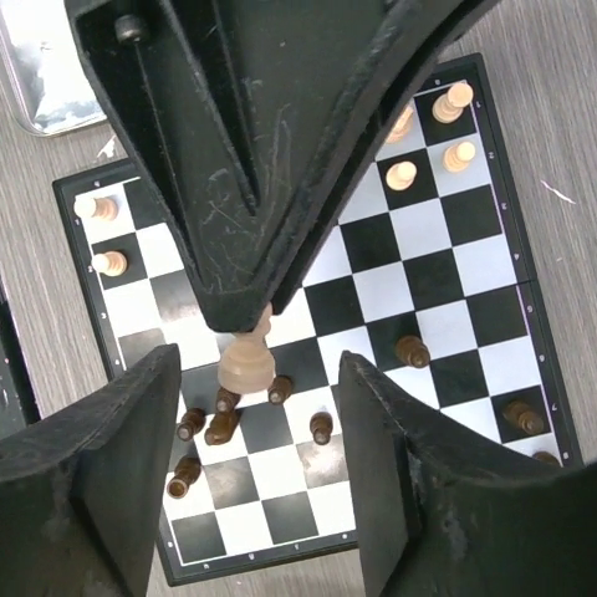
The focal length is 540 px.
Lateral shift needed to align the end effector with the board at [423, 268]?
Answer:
right 3.9 inches
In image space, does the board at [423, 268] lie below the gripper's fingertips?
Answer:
no
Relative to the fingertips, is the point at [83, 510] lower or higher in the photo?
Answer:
lower
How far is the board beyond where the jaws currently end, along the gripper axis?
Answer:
approx. 5.7 inches
